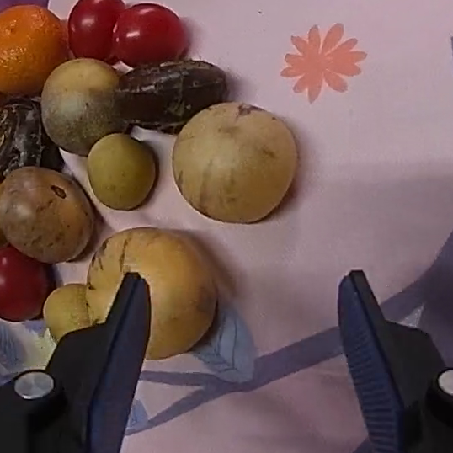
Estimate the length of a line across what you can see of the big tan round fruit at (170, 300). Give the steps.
True size: about 4.5 cm
Endpoints: (96, 252), (210, 326)
Size in pixels = sqrt((210 - 96)^2 + (326 - 252)^2) = 136 px
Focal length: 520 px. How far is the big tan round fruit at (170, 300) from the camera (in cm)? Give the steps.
Distance = focal length * true size / size in pixels = 520 * 4.5 / 136 = 17.2 cm
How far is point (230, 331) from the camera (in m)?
0.177
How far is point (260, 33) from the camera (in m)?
0.212
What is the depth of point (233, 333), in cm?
17.6
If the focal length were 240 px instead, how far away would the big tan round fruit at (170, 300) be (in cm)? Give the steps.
Distance = focal length * true size / size in pixels = 240 * 4.5 / 136 = 7.9 cm
